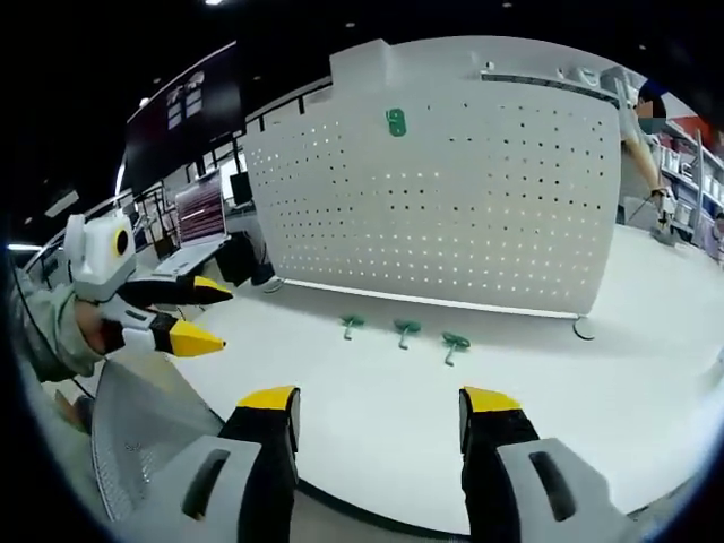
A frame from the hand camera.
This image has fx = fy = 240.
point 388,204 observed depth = 372 mm
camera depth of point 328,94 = 2890 mm
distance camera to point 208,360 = 354 mm
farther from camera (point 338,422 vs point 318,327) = point 318,327
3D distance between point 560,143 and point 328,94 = 3933 mm
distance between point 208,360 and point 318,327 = 233 mm
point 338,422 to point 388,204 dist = 324 mm
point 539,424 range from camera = 190 mm
